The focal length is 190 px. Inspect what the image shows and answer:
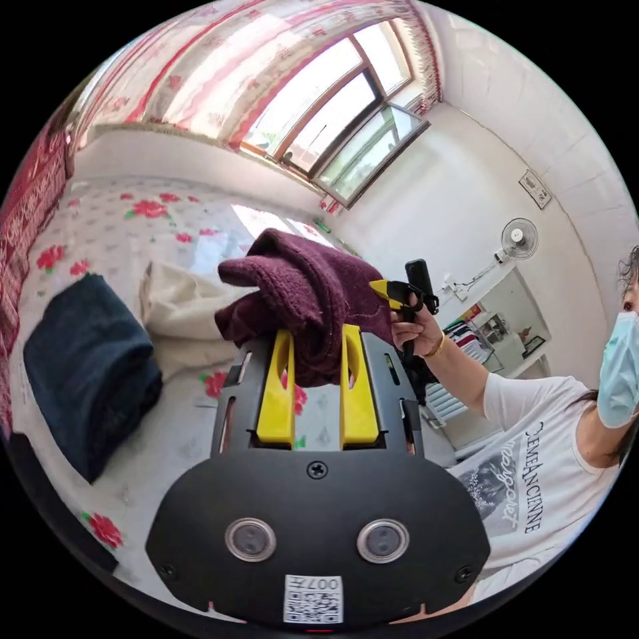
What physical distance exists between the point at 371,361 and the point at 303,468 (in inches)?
2.35

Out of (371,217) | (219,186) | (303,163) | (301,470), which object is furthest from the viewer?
(371,217)

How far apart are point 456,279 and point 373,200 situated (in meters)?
1.256

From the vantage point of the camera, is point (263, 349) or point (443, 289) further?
point (443, 289)

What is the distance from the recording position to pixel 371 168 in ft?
5.056

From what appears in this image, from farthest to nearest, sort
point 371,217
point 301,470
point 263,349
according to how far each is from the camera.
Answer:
1. point 371,217
2. point 263,349
3. point 301,470

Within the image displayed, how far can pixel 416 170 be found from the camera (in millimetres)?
1459

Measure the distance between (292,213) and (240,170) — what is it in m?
0.743

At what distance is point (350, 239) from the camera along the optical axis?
206.3 centimetres

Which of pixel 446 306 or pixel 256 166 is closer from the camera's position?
pixel 256 166

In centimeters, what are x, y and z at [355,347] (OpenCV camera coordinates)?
(1.8, 1.2, 10.0)

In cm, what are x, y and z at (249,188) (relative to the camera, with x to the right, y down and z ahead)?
(-59.0, -111.8, 121.8)

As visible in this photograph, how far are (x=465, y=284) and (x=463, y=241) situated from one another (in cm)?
45.0

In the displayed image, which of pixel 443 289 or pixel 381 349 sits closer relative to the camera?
pixel 381 349

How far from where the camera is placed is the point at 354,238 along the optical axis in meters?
2.040

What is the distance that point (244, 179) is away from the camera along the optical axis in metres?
1.111

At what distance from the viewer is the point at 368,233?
6.390ft

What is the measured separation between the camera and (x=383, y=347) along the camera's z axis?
0.101 metres

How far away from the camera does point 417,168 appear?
1446 mm

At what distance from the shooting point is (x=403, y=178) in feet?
5.109

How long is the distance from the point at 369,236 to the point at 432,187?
932 mm

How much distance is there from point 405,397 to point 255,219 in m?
1.352

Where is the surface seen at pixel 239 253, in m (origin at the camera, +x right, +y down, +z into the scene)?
(-0.373, -0.329, 0.764)
